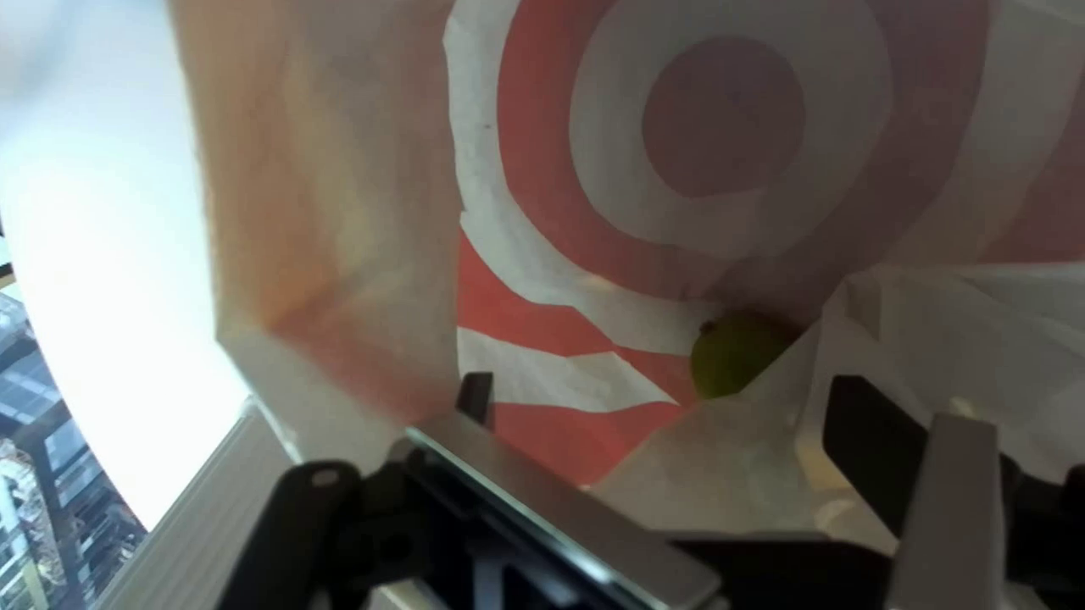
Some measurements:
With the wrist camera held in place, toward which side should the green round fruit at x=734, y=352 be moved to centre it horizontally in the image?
Left.
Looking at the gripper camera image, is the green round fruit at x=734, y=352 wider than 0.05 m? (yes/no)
No.
